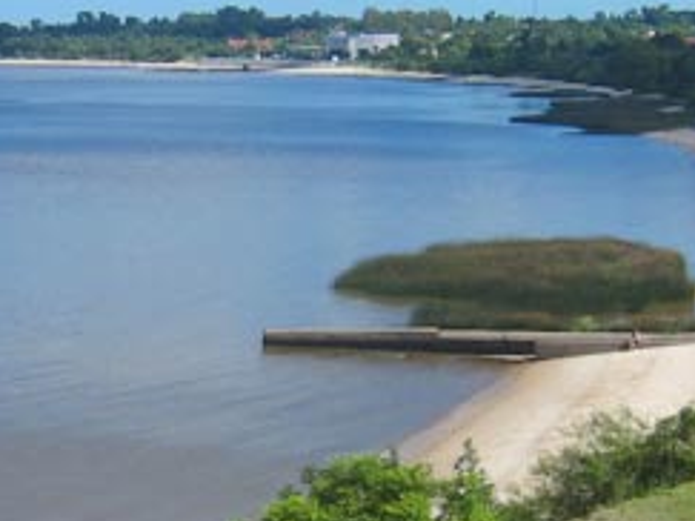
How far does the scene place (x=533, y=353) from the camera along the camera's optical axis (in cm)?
5523

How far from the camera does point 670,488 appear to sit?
25.0 metres

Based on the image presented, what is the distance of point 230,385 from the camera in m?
49.7

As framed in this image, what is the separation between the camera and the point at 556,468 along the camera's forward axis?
27869mm

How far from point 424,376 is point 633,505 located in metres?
29.3

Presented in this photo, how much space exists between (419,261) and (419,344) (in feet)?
54.0

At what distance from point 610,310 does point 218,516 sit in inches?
1164

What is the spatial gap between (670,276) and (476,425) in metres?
25.7

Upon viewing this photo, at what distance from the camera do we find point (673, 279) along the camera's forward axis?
6900 centimetres

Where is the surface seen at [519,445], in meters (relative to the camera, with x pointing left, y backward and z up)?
(-3.99, -42.23, -4.37)

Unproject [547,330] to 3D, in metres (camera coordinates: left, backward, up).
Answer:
(-6.42, -57.74, -2.24)

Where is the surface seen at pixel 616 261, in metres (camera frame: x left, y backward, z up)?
(-10.71, -71.66, 0.03)

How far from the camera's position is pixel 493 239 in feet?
260

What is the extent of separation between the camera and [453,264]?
71.3m

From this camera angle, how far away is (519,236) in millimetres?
82227

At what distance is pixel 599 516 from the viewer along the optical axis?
75.1 ft
